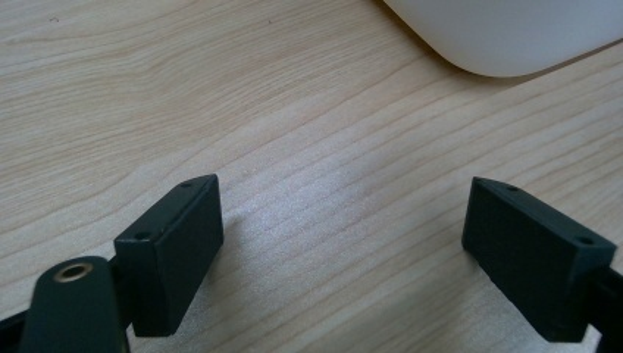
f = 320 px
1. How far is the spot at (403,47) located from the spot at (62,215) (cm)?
Estimated: 15.1 cm.
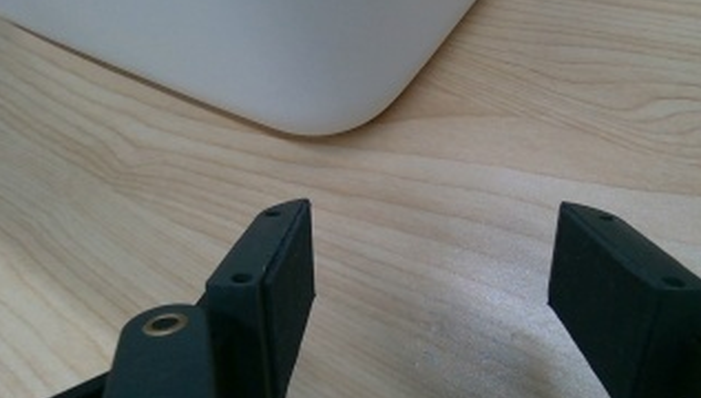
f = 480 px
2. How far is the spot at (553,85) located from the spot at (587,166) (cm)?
Estimated: 3.6 cm.
